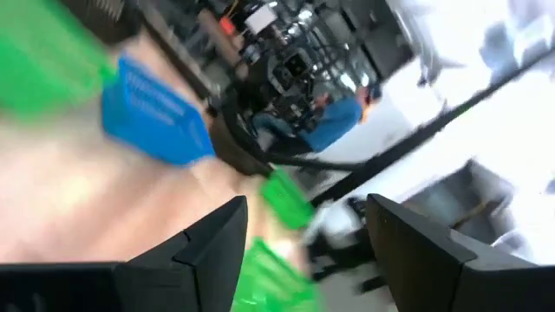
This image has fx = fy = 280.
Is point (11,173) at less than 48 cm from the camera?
Yes.
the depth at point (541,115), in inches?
94 in.
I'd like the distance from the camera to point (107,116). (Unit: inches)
13 in.
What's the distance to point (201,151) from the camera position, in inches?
16 in.
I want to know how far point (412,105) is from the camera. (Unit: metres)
3.80 m.
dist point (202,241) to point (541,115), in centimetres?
326 cm.
